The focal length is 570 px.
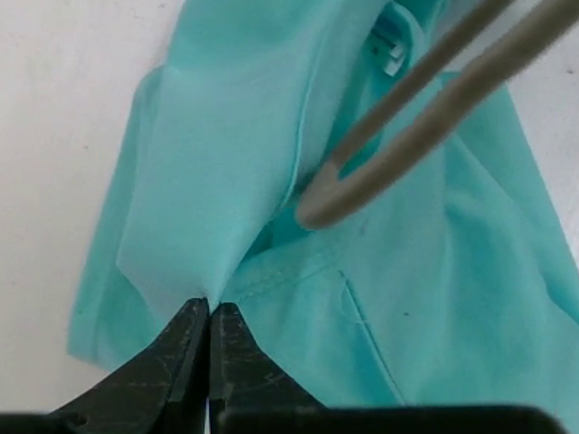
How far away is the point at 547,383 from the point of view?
9.58 inches

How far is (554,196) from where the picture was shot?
0.895ft

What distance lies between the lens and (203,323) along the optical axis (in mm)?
122

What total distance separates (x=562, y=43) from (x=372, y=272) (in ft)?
0.453

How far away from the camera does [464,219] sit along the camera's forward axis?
0.804 feet

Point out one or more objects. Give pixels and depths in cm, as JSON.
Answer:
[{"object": "teal t-shirt", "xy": [446, 271], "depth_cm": 24.4}, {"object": "collar label", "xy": [391, 46], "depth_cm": 24.4}]

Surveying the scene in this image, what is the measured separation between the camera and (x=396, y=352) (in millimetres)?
236

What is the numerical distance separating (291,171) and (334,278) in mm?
69

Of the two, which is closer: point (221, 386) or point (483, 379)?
point (221, 386)

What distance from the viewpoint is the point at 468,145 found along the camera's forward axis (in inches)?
10.17

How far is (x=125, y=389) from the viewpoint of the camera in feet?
0.274

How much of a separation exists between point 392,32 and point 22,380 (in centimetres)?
25.5

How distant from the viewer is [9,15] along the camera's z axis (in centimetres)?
29.8

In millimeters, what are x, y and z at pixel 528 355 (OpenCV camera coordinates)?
(96, 57, 239)

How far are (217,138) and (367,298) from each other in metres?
0.093

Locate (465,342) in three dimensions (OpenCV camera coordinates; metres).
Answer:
(0.072, 0.052, 0.242)

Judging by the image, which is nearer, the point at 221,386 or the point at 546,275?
the point at 221,386

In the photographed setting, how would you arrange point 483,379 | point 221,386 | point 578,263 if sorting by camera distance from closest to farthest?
point 221,386 → point 483,379 → point 578,263
